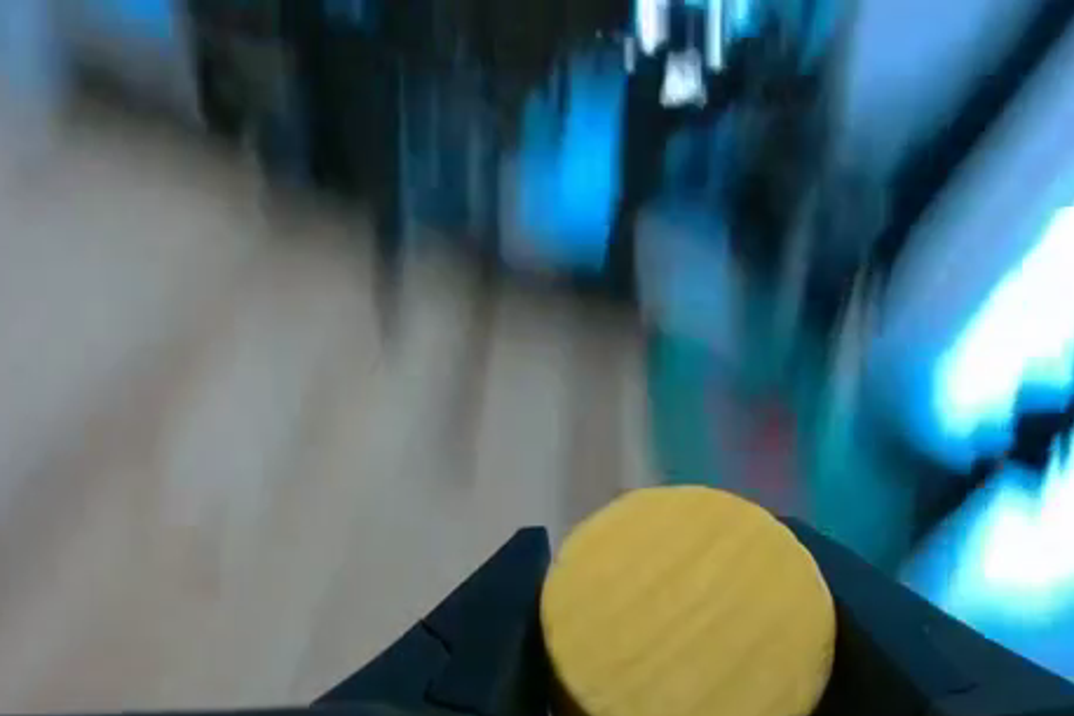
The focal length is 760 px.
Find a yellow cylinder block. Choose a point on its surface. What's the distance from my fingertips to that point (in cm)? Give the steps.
Where the fingertips would meet: at (650, 563), depth ≈ 11.0 cm
Yellow cylinder block: at (688, 623), depth ≈ 7.7 cm
Ahead = object depth − fingertip depth = 7.7 − 11.0 = -3.3 cm
Right of the fingertips ≈ 0.1 cm
Down from the fingertips ≈ 0.0 cm
Total distance = √(ahead² + right² + down²) = √((-3.3)² + 0.1² + 0.0²) = 3.3 cm
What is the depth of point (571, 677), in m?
0.073
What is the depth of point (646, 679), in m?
0.073
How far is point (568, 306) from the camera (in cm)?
54.2
